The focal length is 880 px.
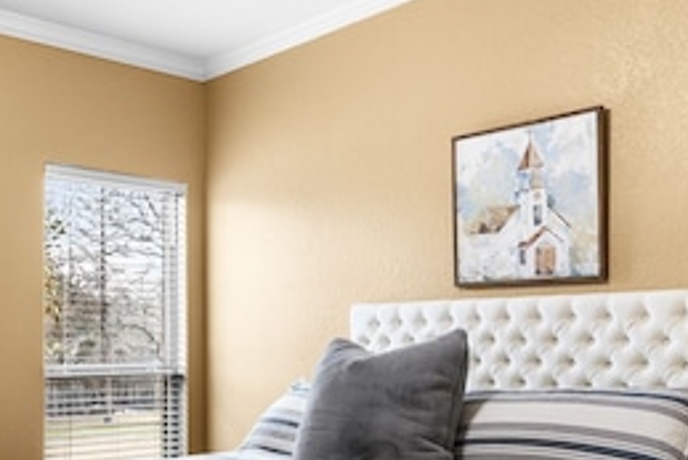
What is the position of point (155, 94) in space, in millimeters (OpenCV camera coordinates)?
(-988, -700, 4605)

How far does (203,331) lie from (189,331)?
0.26 feet

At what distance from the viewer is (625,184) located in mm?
3243

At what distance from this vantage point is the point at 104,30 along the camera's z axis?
4281 mm

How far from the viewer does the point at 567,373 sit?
10.5 feet

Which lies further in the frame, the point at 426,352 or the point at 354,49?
the point at 354,49

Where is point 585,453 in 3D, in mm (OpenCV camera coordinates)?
(666, 634, 2585)

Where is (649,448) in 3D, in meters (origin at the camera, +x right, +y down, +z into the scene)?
(0.81, 0.60, 2.53)

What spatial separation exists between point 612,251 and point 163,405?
7.93ft

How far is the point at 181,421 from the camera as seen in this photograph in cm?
458

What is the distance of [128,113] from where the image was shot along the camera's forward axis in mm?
4465

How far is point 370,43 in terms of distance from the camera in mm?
4078

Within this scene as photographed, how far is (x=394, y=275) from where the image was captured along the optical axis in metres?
3.88

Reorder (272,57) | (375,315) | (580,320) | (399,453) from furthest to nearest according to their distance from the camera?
(272,57)
(375,315)
(580,320)
(399,453)

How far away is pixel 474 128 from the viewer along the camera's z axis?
12.0 feet

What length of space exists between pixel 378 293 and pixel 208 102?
5.26 feet

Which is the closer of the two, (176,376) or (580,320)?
(580,320)

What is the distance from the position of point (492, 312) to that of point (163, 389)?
6.37ft

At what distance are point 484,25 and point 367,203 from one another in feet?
2.81

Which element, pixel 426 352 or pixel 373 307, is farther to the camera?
pixel 373 307

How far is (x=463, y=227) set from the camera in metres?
3.62

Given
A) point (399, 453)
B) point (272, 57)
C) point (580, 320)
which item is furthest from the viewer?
point (272, 57)

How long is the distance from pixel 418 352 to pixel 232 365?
6.03 ft
